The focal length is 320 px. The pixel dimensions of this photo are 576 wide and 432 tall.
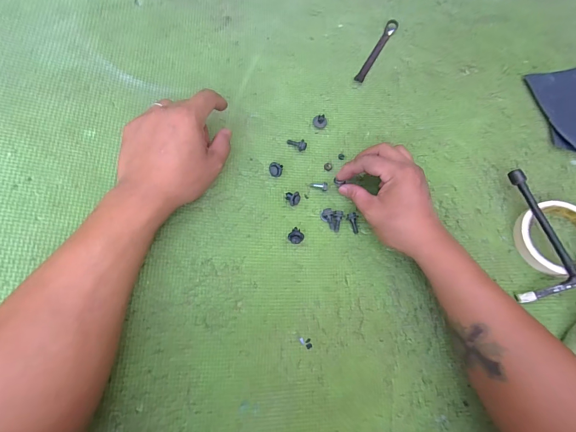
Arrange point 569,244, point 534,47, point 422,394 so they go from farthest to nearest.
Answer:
point 534,47 → point 569,244 → point 422,394

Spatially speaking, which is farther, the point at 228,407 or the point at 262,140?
the point at 262,140

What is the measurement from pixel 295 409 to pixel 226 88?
1.312ft

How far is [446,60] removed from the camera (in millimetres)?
516

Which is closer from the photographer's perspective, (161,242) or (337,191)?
(161,242)

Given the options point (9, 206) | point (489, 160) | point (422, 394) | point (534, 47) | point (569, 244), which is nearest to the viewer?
point (9, 206)

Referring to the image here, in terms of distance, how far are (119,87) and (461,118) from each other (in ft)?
1.516

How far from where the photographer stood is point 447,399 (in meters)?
0.358

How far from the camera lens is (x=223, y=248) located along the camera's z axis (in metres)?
0.368

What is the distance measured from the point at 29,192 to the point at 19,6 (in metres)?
0.222

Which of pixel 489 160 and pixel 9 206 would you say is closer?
pixel 9 206

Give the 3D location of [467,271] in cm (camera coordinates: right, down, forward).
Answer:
(18.4, 5.6, 32.9)

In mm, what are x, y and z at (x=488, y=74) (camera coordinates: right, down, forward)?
(311, -219, 500)

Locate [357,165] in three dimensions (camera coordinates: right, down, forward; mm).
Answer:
(82, -60, 381)

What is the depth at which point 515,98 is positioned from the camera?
0.483 metres

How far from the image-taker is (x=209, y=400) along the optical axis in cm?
32.2

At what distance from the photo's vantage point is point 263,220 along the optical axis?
39.4 cm

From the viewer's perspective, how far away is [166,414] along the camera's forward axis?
307 millimetres

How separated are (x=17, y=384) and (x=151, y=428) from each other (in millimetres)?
138

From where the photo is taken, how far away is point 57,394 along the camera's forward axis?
0.721 feet

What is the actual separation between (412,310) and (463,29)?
477mm

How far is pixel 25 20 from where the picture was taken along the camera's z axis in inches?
13.90

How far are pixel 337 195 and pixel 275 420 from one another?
26.6cm
